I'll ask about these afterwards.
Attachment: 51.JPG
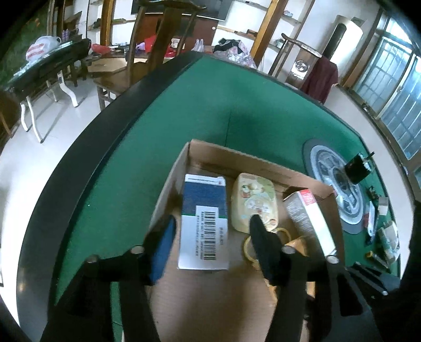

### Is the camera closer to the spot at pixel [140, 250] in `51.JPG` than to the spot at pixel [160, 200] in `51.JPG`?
yes

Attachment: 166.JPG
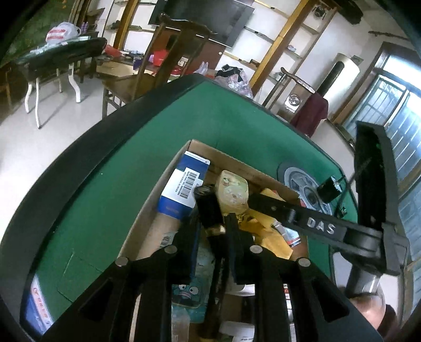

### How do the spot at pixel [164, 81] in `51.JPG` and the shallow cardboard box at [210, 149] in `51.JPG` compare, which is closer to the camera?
the shallow cardboard box at [210, 149] in `51.JPG`

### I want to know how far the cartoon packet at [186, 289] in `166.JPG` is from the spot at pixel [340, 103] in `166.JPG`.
231.5 cm

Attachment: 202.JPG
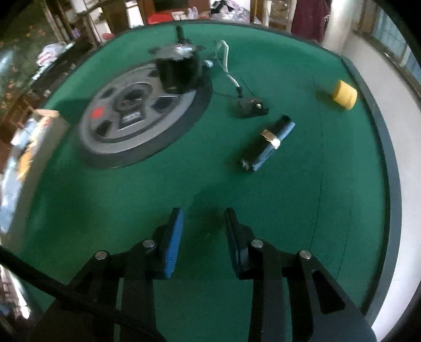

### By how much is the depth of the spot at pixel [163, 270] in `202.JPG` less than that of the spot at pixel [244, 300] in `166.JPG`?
6.0 cm

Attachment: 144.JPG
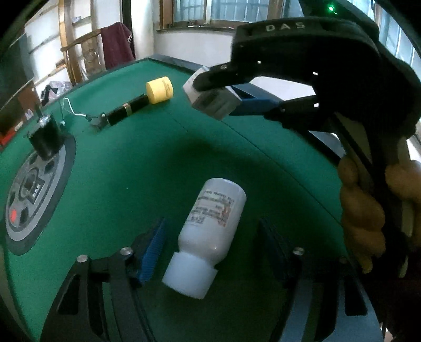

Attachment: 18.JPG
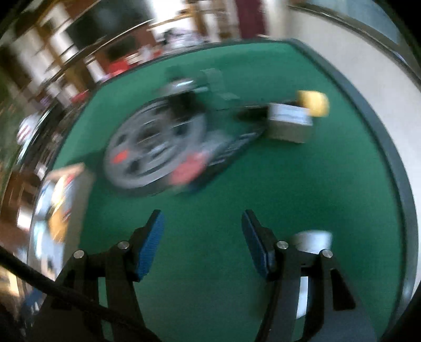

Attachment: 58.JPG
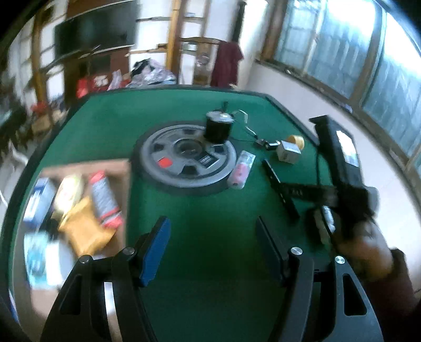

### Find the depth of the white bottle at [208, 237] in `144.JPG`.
9.4 cm

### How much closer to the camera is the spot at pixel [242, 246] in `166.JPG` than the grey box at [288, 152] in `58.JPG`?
24.1 cm

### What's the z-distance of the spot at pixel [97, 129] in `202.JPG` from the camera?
18.7 cm

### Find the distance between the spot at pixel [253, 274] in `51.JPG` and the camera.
12.5 cm

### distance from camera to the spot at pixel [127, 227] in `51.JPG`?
12.4 cm

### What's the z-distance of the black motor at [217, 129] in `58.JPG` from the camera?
31.6 cm

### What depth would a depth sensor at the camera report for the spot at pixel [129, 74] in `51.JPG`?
56.0 cm

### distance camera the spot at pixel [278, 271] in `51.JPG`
6.4 cm

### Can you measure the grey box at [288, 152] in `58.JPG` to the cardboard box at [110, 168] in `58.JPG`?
34.2 cm

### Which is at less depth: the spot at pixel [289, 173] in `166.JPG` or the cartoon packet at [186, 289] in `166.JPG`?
the cartoon packet at [186, 289] in `166.JPG`

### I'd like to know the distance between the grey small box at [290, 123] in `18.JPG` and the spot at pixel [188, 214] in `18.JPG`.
15.8 cm

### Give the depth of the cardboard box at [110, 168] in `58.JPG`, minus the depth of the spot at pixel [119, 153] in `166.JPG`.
3.4 cm

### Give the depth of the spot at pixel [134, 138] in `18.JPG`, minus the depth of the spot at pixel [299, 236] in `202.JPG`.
15.3 cm

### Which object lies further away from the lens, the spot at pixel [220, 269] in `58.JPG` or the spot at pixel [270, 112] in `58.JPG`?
the spot at pixel [270, 112] in `58.JPG`

